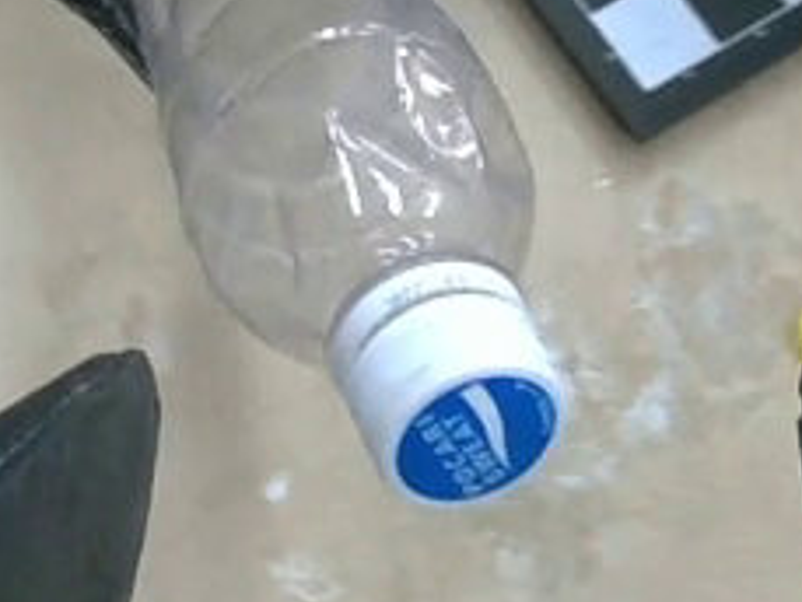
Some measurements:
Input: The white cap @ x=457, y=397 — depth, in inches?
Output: 7.5 in.
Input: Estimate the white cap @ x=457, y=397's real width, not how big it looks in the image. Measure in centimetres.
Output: 2.8 cm.
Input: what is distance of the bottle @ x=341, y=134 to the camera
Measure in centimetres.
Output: 21.7 cm.
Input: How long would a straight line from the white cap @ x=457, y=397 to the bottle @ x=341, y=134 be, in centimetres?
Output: 4.9 cm.
